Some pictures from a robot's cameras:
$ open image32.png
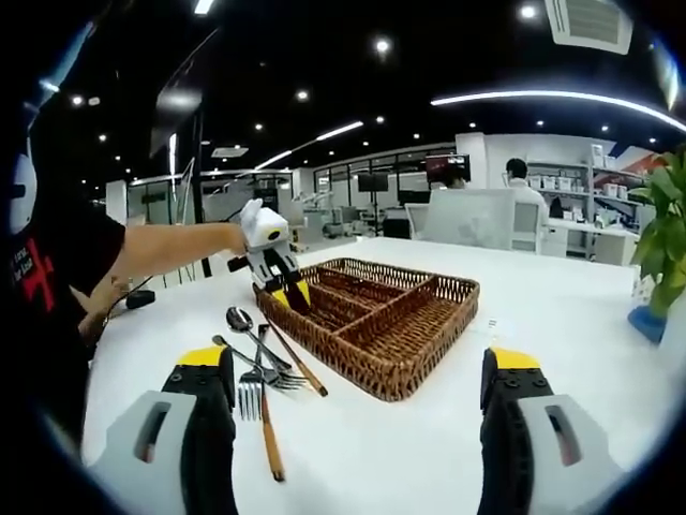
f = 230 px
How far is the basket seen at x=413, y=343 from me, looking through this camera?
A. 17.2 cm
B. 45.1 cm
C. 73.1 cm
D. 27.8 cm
D
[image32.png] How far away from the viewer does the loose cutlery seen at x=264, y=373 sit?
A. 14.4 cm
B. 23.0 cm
B
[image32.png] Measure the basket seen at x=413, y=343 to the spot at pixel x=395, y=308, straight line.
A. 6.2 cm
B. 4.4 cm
A
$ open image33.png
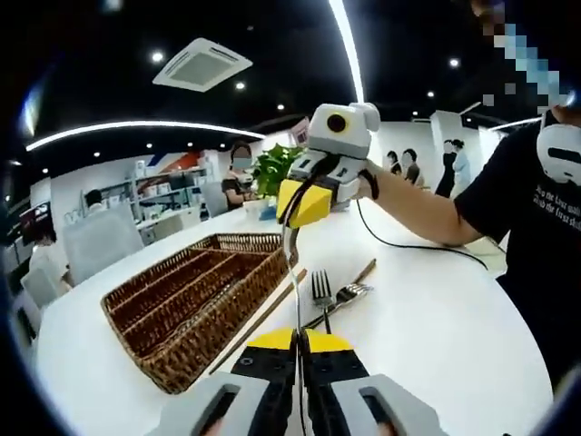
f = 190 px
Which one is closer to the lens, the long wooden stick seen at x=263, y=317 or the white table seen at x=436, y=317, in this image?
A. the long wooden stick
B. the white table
B
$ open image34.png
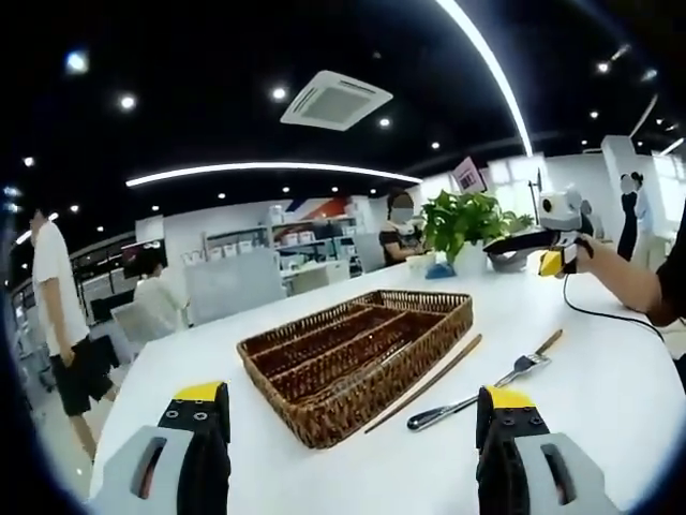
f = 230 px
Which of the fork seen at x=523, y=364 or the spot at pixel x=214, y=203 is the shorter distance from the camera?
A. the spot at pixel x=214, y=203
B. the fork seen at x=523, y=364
B
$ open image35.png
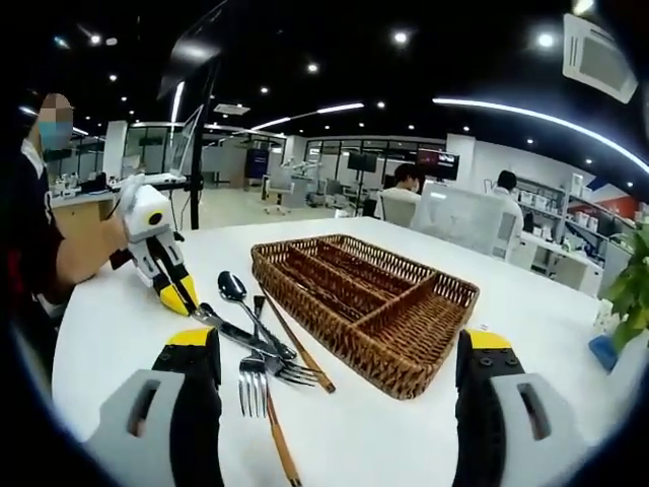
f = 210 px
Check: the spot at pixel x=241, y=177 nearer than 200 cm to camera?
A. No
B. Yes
A
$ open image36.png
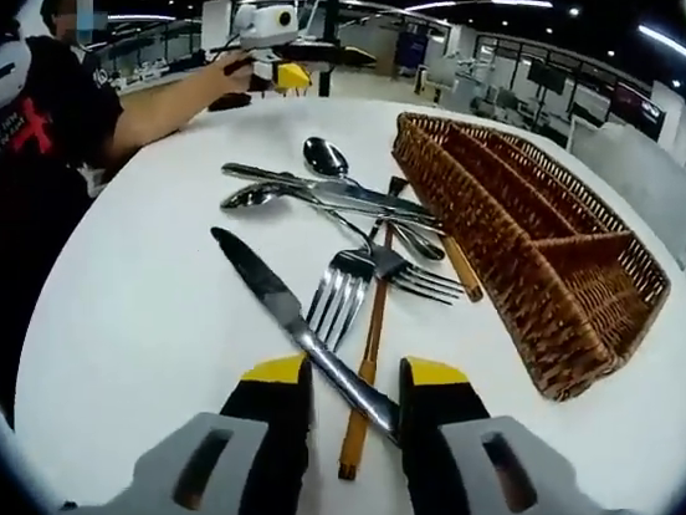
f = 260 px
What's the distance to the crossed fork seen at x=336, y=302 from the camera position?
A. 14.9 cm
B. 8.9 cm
A
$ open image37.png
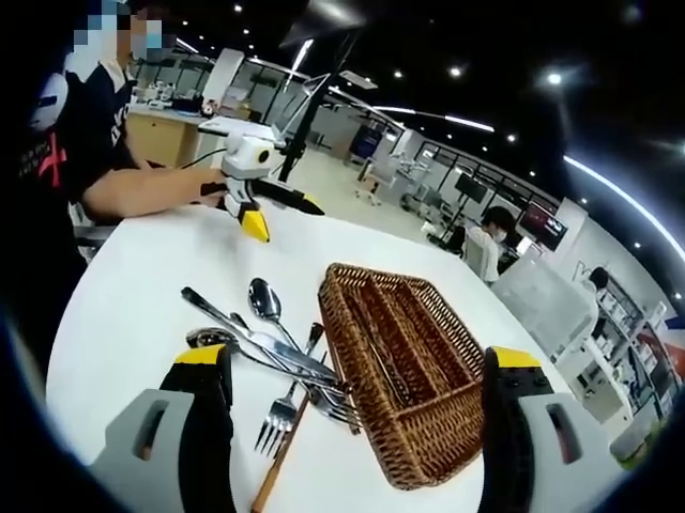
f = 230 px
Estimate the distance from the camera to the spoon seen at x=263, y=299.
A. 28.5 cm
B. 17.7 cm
A
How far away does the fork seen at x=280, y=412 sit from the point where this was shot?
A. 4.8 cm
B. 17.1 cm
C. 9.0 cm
B
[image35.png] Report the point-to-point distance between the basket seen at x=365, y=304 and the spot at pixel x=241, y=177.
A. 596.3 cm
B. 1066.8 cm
A
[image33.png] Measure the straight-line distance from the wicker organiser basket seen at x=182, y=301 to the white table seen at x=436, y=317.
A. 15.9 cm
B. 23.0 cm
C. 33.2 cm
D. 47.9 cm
C
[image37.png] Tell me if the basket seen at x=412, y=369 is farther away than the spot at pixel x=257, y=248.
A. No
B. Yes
A
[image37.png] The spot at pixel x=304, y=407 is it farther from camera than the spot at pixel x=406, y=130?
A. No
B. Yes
A
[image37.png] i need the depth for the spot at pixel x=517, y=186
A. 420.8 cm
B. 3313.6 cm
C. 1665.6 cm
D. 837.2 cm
A
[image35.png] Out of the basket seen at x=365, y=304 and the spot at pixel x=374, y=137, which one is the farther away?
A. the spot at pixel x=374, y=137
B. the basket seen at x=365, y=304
A
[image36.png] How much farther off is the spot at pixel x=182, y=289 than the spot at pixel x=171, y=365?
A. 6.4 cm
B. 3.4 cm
B
